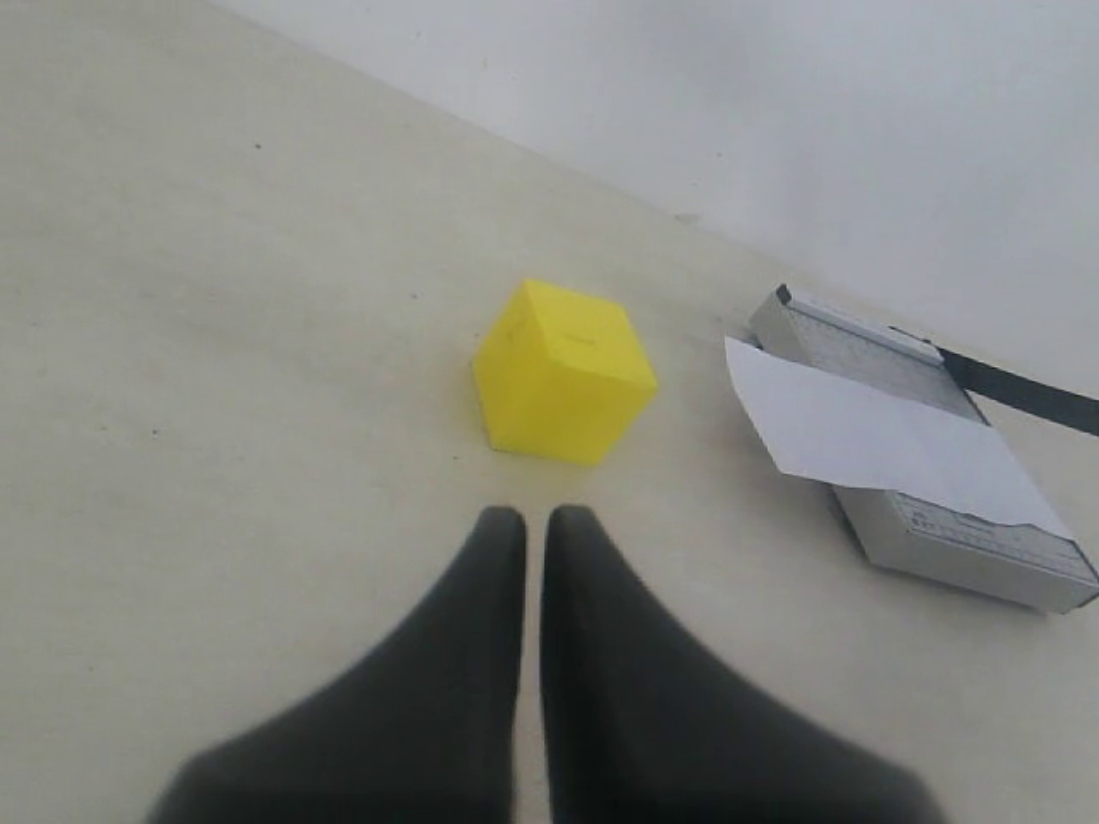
How wide is the yellow cube, for grasping purposes, in cm?
Answer:
9.0
Judging from the image, how far is the paper at (837,430) from the yellow cube at (562,373), in cm?
Answer:
22.3
Which is farther from the spot the photo was taken from, the paper or the yellow cube?
Answer:
paper
